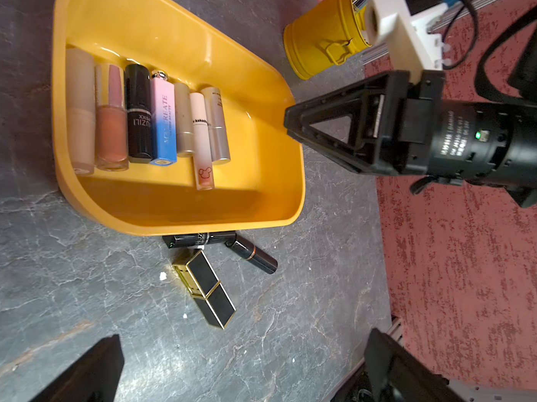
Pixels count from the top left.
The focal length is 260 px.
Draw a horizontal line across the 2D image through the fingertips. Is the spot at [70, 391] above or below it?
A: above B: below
B
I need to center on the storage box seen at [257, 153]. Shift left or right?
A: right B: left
A
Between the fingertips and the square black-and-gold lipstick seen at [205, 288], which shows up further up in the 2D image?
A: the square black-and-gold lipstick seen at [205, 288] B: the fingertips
A
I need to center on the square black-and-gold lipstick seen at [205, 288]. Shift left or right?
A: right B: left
B
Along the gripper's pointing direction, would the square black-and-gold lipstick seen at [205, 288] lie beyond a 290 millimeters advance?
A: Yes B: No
B
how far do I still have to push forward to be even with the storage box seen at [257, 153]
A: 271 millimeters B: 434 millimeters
A
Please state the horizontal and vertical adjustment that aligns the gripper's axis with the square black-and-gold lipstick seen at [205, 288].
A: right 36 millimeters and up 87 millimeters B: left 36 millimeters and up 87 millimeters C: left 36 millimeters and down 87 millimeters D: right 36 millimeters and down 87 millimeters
C
